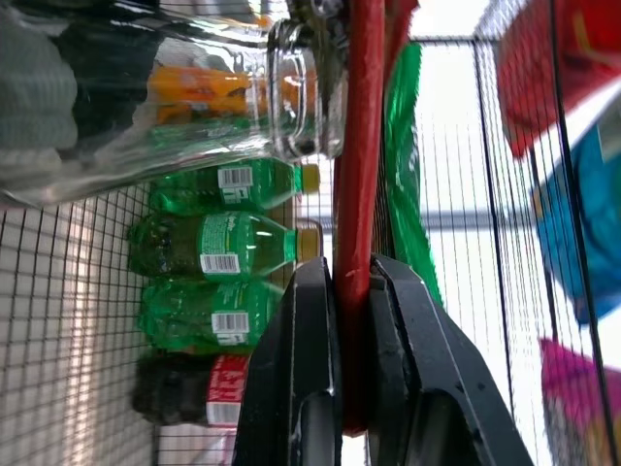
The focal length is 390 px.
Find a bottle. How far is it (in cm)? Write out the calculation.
Pixel: (227, 247)
Edge pixels: (130, 247), (318, 247)
Size in the image = 318 - 130 = 188 px
True size ≈ 15.8 cm
Depth = focal length · true size / size in the image = 390 · 15.8 / 188 = 32.8 cm
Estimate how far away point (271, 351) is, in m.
0.064
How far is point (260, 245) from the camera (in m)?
0.315
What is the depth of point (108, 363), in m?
0.280
